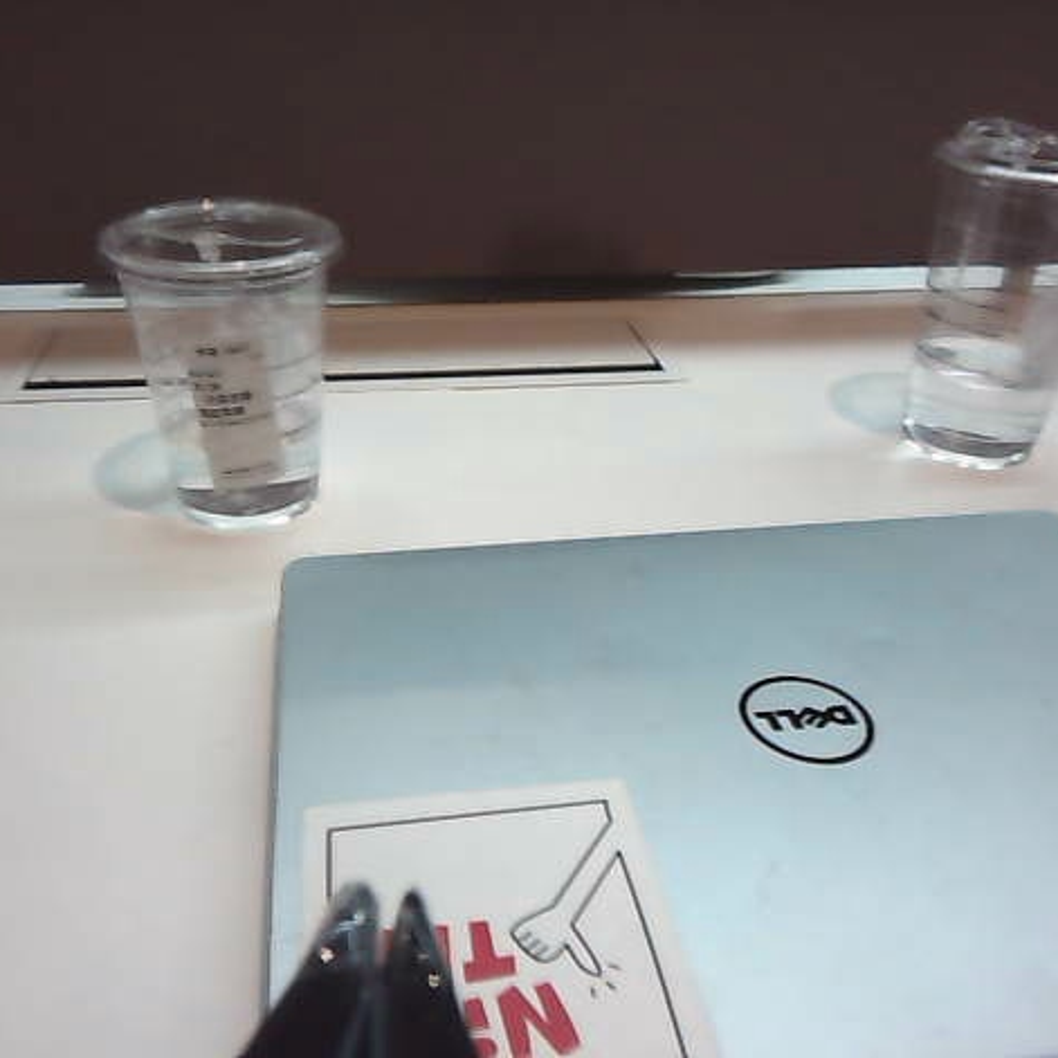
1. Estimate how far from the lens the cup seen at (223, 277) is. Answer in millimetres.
388 millimetres
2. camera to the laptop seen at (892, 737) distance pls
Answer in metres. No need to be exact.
0.32 metres
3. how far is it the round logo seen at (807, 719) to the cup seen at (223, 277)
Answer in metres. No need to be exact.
0.26 metres
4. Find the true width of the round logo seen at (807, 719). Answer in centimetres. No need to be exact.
4 centimetres
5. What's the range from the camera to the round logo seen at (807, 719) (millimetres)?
322 millimetres
